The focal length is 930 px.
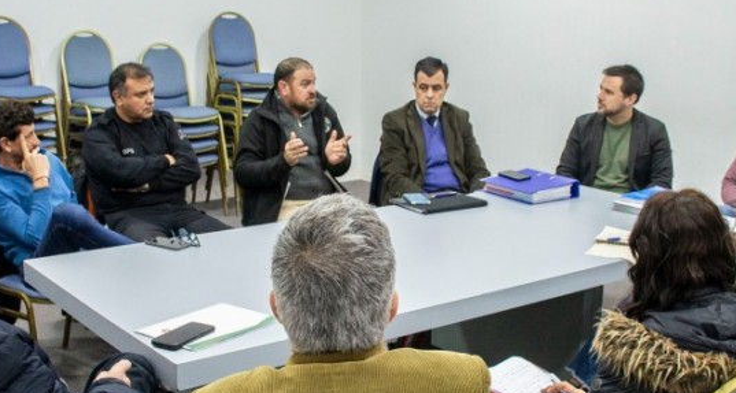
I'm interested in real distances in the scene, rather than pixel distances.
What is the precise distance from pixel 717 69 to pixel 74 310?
402 centimetres

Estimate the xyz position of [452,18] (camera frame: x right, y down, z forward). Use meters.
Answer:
(0.61, -1.28, 6.76)

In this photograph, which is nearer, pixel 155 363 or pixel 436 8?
pixel 155 363

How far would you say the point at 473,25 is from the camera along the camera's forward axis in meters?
6.61

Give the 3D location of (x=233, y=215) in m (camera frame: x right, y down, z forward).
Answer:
(-0.89, 0.13, 6.13)

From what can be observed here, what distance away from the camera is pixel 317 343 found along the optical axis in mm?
1385

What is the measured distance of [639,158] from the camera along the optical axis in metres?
4.29

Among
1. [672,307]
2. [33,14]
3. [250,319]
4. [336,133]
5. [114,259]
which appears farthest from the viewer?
[33,14]

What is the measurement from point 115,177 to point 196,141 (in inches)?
88.6

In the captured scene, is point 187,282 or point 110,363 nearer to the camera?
point 110,363

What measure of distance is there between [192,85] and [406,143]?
2.88 metres

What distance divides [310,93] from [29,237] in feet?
4.55

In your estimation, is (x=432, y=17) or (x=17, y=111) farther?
(x=432, y=17)

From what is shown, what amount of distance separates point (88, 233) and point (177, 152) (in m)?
1.25

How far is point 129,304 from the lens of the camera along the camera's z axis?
7.69 ft

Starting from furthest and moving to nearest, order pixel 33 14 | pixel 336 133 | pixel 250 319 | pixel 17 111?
pixel 33 14, pixel 336 133, pixel 17 111, pixel 250 319

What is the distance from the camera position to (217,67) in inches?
265

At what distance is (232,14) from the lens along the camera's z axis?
6.84 m

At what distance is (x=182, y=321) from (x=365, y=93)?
5603 millimetres

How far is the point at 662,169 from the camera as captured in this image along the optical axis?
14.0ft

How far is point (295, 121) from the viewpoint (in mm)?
4160

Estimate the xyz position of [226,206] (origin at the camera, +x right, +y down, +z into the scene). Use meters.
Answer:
(-0.96, 0.07, 6.26)

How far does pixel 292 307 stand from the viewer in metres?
1.40
